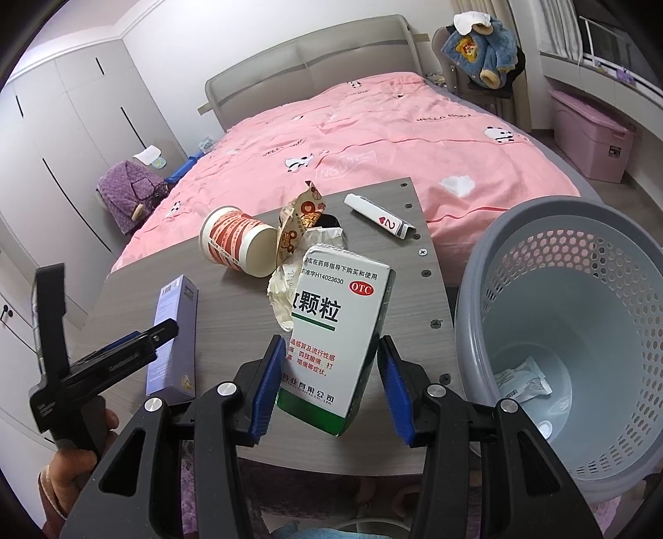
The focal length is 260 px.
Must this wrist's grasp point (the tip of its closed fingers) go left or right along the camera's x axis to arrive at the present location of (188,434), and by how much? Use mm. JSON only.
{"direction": "left", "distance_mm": 46}

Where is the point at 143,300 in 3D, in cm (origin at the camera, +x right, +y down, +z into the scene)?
(-31.8, 3.9, 34.3)

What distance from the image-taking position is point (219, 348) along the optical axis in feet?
0.736

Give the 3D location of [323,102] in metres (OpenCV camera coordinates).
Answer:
(-0.053, -1.109, 1.339)

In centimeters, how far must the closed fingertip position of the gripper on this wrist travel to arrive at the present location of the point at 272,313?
11.6

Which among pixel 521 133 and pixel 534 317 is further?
pixel 521 133

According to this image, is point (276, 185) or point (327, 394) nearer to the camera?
point (327, 394)

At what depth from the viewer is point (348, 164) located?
49.0cm

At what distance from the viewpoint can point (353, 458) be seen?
131 millimetres

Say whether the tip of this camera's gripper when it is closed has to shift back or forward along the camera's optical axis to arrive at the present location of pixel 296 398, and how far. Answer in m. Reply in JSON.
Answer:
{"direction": "back", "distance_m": 0.025}

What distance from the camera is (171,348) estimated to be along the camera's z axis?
0.658 feet

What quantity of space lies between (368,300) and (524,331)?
0.330m

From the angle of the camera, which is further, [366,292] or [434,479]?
[366,292]

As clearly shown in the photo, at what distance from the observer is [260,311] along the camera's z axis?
0.779 feet

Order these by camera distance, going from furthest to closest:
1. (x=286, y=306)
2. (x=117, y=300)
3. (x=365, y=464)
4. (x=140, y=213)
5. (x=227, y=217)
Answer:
(x=140, y=213)
(x=117, y=300)
(x=227, y=217)
(x=286, y=306)
(x=365, y=464)

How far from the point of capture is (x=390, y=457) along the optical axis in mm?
124

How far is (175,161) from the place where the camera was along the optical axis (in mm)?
1802

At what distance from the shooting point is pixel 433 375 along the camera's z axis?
5.87 inches

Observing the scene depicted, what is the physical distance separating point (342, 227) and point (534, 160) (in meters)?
0.492

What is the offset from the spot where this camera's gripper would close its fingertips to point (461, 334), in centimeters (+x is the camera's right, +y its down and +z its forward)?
(8.1, -0.1, 1.5)

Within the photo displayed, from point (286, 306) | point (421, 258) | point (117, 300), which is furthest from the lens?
point (117, 300)

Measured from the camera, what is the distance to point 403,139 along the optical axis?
1.603ft

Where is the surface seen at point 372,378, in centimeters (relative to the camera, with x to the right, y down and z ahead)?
(2.8, 6.9, 16.3)

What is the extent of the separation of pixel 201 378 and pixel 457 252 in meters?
0.386

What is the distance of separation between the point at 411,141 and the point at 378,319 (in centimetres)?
51.7

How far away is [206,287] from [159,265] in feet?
0.632

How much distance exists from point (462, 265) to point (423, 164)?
0.207 m
